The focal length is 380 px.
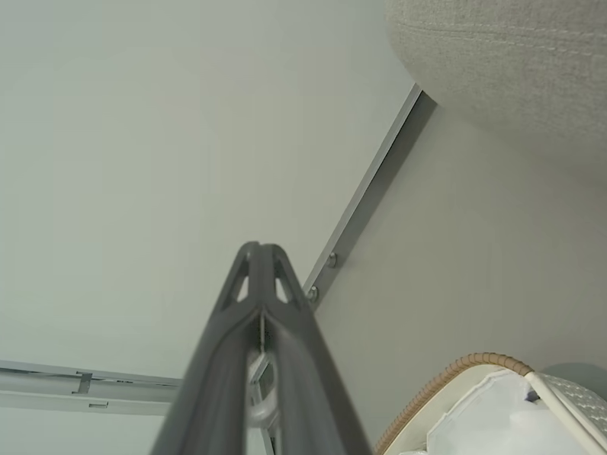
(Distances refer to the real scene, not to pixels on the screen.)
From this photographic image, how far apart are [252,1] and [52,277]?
0.60 metres

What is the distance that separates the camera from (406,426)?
0.45 m

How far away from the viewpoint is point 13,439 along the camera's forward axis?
1.911 ft

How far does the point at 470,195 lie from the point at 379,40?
287mm

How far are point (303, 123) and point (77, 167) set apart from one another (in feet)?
1.27

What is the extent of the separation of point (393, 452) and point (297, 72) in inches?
21.66

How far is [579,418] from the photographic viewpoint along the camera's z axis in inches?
12.05

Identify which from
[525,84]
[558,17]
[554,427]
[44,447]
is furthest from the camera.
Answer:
[44,447]

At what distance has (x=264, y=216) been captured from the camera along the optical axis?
0.73 m

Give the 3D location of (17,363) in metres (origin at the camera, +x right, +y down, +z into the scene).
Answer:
(-0.612, 0.297, 0.724)

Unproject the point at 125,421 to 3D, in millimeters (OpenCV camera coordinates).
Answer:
(-354, 389, 707)

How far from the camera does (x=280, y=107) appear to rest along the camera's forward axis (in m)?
0.63

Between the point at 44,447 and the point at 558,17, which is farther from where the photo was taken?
the point at 44,447

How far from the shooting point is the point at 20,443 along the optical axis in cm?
58.3

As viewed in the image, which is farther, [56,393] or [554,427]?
[56,393]

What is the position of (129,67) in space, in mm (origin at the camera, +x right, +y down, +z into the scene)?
(-258, -240, 524)

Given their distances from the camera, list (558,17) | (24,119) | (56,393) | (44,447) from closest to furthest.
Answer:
1. (558,17)
2. (24,119)
3. (44,447)
4. (56,393)

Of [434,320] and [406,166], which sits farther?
[406,166]

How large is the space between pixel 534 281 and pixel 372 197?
385 millimetres

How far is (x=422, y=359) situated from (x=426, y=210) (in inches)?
9.85

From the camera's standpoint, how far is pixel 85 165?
57.2cm

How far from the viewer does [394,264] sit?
0.74 m

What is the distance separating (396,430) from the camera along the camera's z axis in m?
0.45
